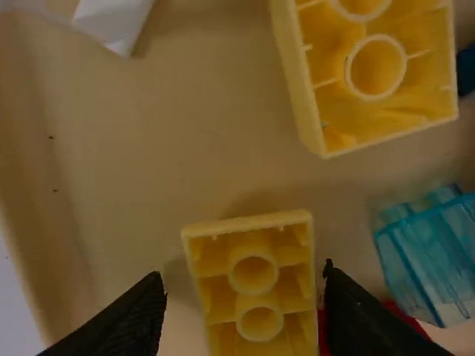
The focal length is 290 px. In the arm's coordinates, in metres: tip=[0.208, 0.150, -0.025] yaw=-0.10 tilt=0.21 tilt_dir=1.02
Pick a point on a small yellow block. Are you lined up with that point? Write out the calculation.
Small yellow block: at (256, 315)
Where the gripper would land: (245, 285)
Offset right in the image ~ 0.002 m
Offset up in the image ~ 0.001 m
Image right, in the arm's axes = (cos(yaw), sin(yaw)) = (cos(-0.10), sin(-0.10)) = (0.995, -0.100)
Image up, in the arm's axes = (-sin(yaw), cos(yaw)) = (0.100, 0.995)
Move = offset right * image right + offset up * image up = 0.002 * (0.995, -0.100) + 0.001 * (0.100, 0.995) = (0.002, 0.001) m
Target = tip + move = (0.208, 0.150) + (0.002, 0.001) = (0.210, 0.151) m
Length of the move = sqrt(0.002**2 + 0.001**2) = 0.002 m
Lined up (within 0.02 m)? 0.002 < 0.02, so yes
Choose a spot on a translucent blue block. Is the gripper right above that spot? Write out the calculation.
Translucent blue block: at (430, 253)
Where the gripper would land: (245, 285)
Offset right in the image ~ 0.056 m
Offset up in the image ~ 0.014 m
Image right, in the arm's axes = (cos(yaw), sin(yaw)) = (cos(-0.10), sin(-0.10)) = (0.995, -0.100)
Image up, in the arm's axes = (-sin(yaw), cos(yaw)) = (0.100, 0.995)
Move = offset right * image right + offset up * image up = 0.056 * (0.995, -0.100) + 0.014 * (0.100, 0.995) = (0.057, 0.008) m
Target = tip + move = (0.208, 0.150) + (0.057, 0.008) = (0.265, 0.158) m
Length of the move = sqrt(0.057**2 + 0.008**2) = 0.058 m
Lined up (within 0.02 m)? 0.058 >= 0.02, so no
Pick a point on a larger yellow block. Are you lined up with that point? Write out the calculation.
Larger yellow block: at (378, 74)
Where the gripper would land: (245, 285)
Offset right in the image ~ 0.029 m
Offset up in the image ~ 0.064 m
Image right, in the arm's axes = (cos(yaw), sin(yaw)) = (cos(-0.10), sin(-0.10)) = (0.995, -0.100)
Image up, in the arm's axes = (-sin(yaw), cos(yaw)) = (0.100, 0.995)
Move = offset right * image right + offset up * image up = 0.029 * (0.995, -0.100) + 0.064 * (0.100, 0.995) = (0.035, 0.061) m
Target = tip + move = (0.208, 0.150) + (0.035, 0.061) = (0.243, 0.211) m
Length of the move = sqrt(0.035**2 + 0.061**2) = 0.070 m
Lined up (within 0.02 m)? 0.070 >= 0.02, so no
